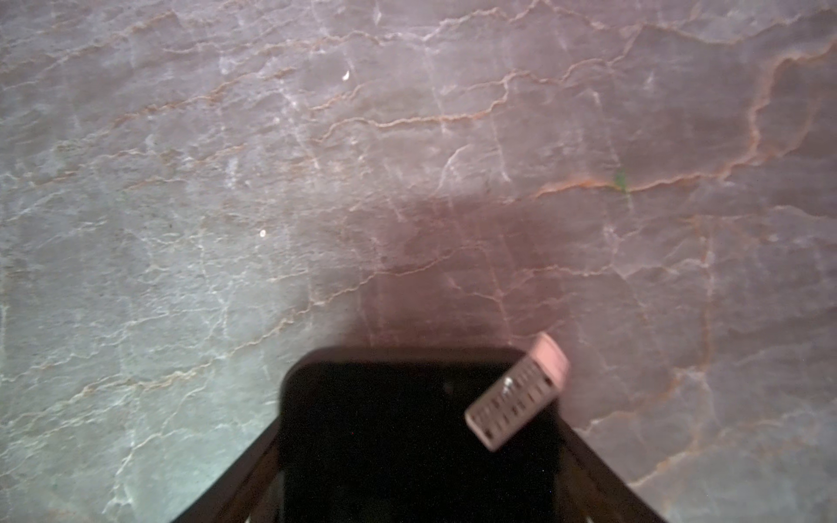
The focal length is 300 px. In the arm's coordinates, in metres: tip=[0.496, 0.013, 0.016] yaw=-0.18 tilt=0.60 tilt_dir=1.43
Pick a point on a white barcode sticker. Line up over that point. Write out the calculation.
White barcode sticker: at (530, 385)
Spot straight below the gripper: (410, 416)
Error right in the picture ≈ 0.033 m
Error up in the picture ≈ 0.016 m
Picture right, in the arm's axes = (cos(yaw), sin(yaw)) = (cos(-0.18), sin(-0.18)) = (0.984, -0.179)
Picture up, in the arm's axes = (-sin(yaw), cos(yaw)) = (0.179, 0.984)
Move = error right × picture right + error up × picture up = 0.033 × (0.984, -0.179) + 0.016 × (0.179, 0.984) = (0.035, 0.010) m
New position = tip + move = (0.496, 0.013) + (0.035, 0.010) = (0.531, 0.023) m
Distance to move = √(0.035² + 0.010²) = 0.036 m
Already lined up (within 0.02 m)? 0.036 ≥ 0.02, so no
